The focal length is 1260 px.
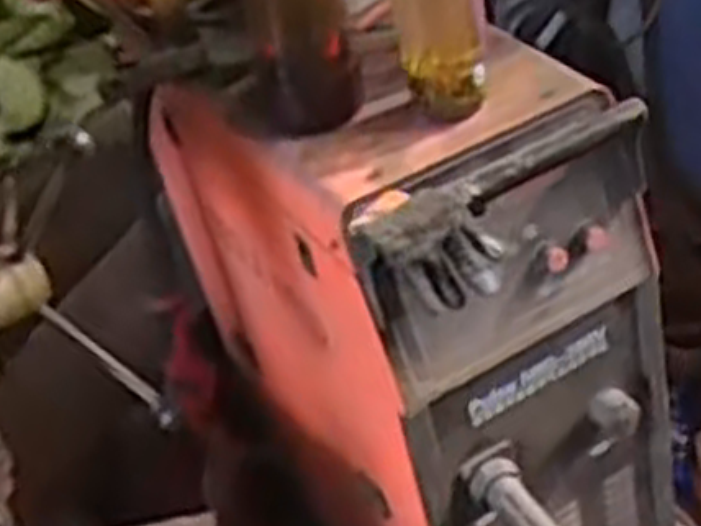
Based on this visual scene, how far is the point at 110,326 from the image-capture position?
146.8 cm

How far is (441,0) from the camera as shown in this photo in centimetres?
105.2

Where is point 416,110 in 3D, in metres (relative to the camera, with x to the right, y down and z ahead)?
(0.058, -0.130, 1.082)

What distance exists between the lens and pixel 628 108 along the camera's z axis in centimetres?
106.0

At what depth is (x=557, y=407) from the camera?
1199 millimetres

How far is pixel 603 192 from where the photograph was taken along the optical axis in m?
1.114

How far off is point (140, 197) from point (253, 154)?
38.5cm

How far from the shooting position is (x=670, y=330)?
5.680 ft

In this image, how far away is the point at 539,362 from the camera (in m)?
1.158

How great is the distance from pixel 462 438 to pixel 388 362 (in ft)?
0.414

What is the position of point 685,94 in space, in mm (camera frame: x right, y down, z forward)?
(447, -227, 1641)

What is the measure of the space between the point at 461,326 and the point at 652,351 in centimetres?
26.2

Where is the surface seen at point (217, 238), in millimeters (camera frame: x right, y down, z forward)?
(-136, -27, 1399)

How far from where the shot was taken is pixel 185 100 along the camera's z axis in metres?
1.208

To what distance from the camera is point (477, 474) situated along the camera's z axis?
1.169 metres
